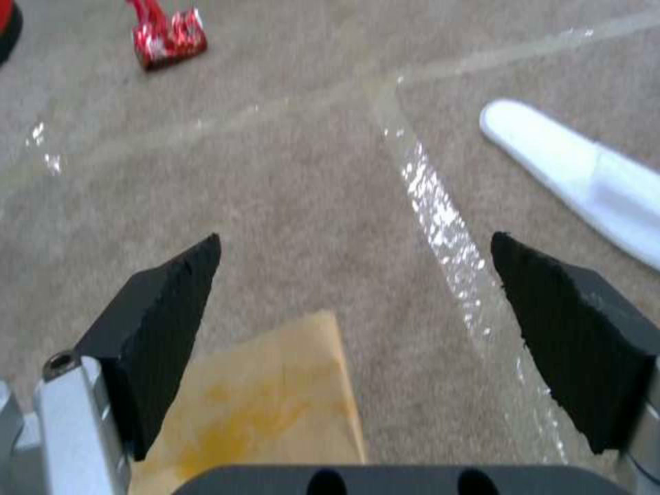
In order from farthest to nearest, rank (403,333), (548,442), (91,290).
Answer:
1. (91,290)
2. (403,333)
3. (548,442)

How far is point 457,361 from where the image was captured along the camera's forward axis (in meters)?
0.258

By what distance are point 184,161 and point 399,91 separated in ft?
1.016

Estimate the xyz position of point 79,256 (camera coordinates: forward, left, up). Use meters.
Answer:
(0.371, 0.283, -0.009)

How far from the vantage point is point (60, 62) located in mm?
689

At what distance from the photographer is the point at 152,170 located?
450 millimetres

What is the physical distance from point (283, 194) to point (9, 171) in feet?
1.380

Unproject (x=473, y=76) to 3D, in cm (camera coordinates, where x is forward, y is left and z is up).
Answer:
(48.4, -20.4, 18.4)

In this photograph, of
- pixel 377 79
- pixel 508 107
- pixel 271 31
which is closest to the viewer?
pixel 508 107

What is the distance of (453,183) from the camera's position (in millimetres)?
367

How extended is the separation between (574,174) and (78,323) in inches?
19.91

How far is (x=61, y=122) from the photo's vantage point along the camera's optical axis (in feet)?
1.801

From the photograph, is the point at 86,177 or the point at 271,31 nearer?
the point at 86,177

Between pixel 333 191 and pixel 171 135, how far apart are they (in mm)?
274

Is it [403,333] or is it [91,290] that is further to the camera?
[91,290]

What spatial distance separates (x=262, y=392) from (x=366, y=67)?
0.464m

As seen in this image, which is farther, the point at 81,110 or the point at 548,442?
the point at 81,110

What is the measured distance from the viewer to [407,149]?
0.410 metres

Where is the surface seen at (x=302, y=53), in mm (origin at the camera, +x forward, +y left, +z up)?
(588, 52, 253)

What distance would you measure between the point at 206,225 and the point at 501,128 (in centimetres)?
35.7

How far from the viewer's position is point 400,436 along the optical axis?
0.234 metres

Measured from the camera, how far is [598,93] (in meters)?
0.429

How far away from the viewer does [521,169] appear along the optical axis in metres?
0.367
